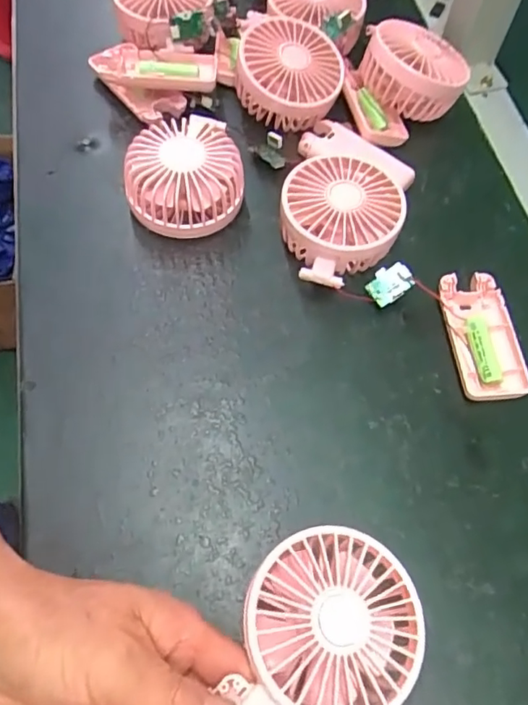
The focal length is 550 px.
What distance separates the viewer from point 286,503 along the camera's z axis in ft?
1.087

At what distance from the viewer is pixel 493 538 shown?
12.90 inches

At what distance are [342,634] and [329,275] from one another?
0.221 m

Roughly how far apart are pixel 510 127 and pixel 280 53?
221mm

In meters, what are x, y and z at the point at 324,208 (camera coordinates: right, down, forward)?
(0.042, -0.101, 0.385)

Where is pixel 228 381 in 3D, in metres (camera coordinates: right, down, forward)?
(-0.023, 0.020, 0.365)

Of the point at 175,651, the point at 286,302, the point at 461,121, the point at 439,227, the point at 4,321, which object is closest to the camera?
the point at 175,651

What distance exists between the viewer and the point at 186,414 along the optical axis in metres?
0.355

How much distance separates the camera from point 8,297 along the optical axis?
934mm

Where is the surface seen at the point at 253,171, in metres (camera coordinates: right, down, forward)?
(-0.009, -0.152, 0.459)

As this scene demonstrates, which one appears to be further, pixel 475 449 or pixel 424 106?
pixel 424 106

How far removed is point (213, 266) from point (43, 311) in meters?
0.126

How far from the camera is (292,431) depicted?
1.162 feet

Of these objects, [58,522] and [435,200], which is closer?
[58,522]

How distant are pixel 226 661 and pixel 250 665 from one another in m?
0.013

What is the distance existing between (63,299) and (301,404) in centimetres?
18.6

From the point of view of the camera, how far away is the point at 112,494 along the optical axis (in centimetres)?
32.8

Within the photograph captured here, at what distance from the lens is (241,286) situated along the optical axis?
1.310 ft

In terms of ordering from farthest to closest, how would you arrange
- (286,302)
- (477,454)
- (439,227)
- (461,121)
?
(461,121)
(439,227)
(286,302)
(477,454)

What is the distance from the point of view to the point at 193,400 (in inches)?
14.12

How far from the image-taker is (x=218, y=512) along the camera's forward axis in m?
0.328

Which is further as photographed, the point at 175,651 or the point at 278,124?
the point at 278,124

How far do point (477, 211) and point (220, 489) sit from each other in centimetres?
30.3
